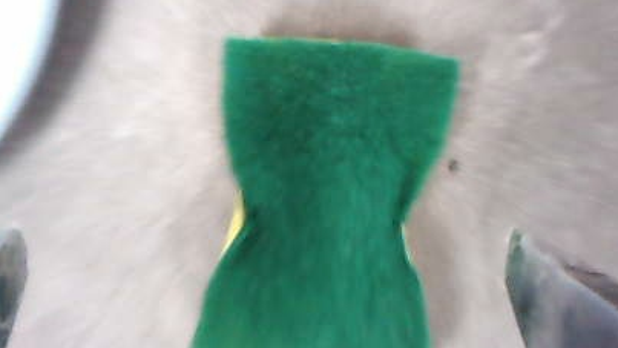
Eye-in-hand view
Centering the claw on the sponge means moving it 19 mm to the right and 2 mm up.
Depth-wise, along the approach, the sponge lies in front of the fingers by 58 mm.
